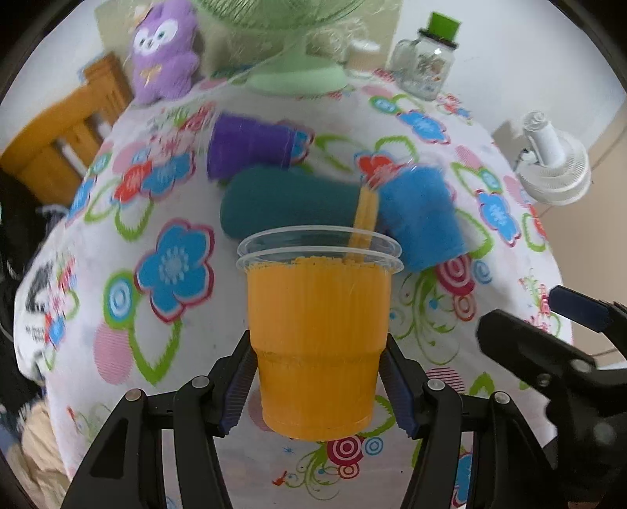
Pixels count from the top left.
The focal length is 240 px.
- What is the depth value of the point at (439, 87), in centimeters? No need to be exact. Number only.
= 29
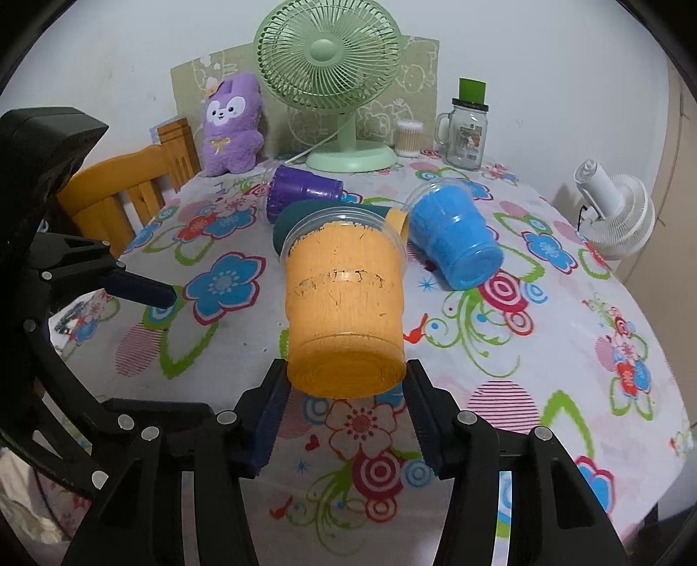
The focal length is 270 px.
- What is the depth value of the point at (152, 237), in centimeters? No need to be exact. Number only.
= 32
